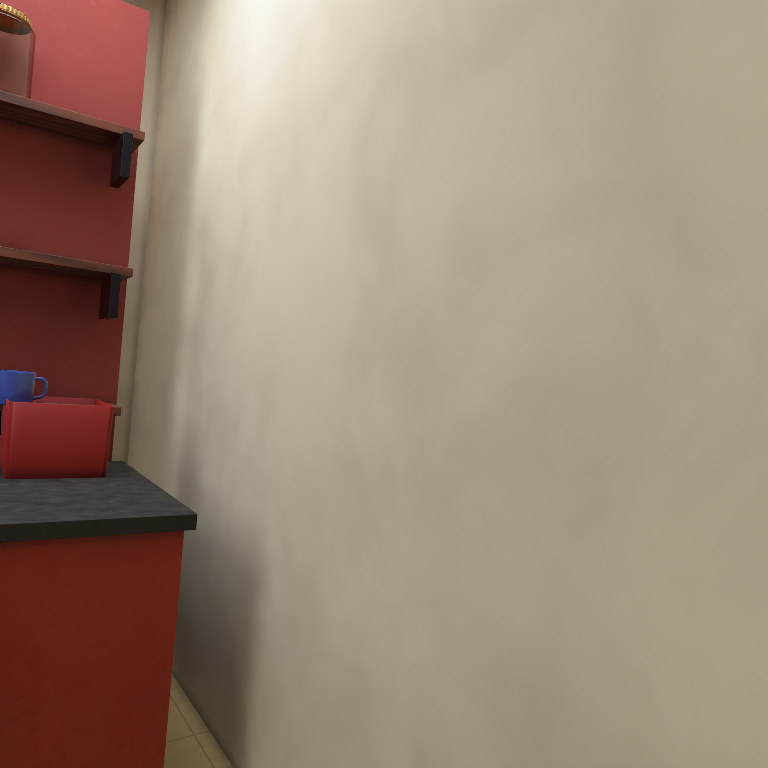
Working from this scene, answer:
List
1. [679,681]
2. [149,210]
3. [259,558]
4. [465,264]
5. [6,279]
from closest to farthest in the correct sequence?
1. [679,681]
2. [465,264]
3. [259,558]
4. [6,279]
5. [149,210]

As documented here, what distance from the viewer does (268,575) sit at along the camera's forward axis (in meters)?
1.719

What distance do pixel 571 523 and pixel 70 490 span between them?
1.371 meters

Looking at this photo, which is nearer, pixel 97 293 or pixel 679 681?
pixel 679 681

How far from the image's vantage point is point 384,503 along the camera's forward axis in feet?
4.237

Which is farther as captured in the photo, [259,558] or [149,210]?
[149,210]

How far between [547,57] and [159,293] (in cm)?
226.9

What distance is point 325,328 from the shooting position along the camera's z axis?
1550 millimetres

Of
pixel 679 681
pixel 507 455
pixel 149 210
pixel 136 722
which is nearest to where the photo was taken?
pixel 679 681

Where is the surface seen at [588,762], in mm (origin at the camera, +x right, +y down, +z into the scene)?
(282, 521, 855)

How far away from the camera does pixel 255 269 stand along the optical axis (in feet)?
6.383

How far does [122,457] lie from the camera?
3.128m

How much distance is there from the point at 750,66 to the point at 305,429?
1180mm

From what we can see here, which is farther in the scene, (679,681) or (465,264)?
(465,264)

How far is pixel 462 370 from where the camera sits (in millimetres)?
1122

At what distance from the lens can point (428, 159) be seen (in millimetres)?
1249

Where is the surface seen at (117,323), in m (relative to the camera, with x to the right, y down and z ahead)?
(-0.981, -0.223, 2.286)

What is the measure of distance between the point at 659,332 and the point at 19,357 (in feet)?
6.775

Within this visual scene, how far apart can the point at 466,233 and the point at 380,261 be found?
27.8 centimetres

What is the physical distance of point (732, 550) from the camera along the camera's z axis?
2.359 feet

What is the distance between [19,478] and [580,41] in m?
1.763

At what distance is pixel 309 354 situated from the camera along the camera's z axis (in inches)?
63.39

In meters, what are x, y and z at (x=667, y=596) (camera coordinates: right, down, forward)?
(0.356, 0.267, 0.779)
